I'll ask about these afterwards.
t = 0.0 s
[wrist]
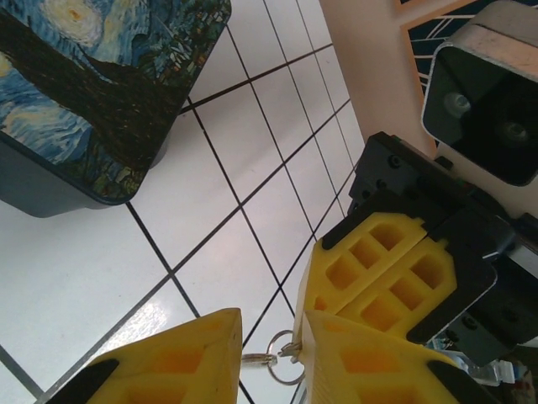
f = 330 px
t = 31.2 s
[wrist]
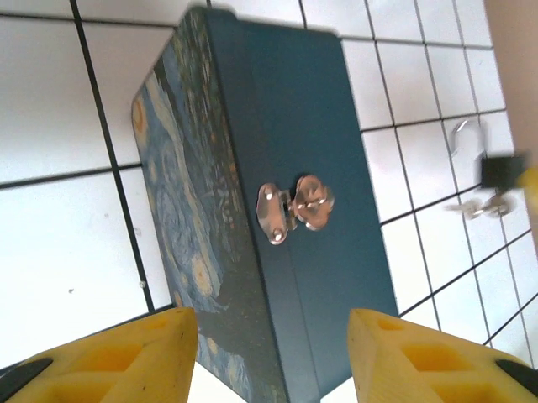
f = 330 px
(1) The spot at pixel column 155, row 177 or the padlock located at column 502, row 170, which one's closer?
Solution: The spot at pixel column 155, row 177 is closest.
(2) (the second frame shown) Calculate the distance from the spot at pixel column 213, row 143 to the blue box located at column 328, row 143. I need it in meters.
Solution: Estimated: 0.052 m.
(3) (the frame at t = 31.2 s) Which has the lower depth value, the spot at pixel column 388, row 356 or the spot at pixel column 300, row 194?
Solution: I'd say the spot at pixel column 388, row 356.
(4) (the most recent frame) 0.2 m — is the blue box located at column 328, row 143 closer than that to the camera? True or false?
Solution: true
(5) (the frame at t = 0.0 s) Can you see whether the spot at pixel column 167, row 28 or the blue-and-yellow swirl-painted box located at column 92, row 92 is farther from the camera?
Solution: The spot at pixel column 167, row 28, by depth.
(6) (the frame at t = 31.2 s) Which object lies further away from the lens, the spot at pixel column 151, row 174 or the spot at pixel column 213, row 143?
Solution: Looks like the spot at pixel column 151, row 174.
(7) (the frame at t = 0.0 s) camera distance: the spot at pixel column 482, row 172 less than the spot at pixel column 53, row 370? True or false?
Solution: true
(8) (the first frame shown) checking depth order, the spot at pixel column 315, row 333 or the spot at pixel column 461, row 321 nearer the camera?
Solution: The spot at pixel column 315, row 333 is nearer.
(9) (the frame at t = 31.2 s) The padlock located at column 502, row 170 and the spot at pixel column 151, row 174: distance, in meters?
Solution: 0.254 m or so.
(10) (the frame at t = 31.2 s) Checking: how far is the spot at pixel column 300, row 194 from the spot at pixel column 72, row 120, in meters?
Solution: Just about 0.163 m.
